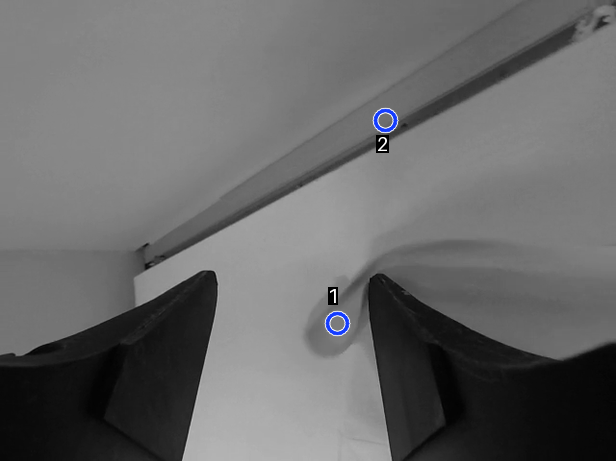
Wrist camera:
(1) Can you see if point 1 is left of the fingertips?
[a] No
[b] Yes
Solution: a
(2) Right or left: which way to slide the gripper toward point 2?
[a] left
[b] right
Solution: b
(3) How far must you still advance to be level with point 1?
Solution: 15 millimetres
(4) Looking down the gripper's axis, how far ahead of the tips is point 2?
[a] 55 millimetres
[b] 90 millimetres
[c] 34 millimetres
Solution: b
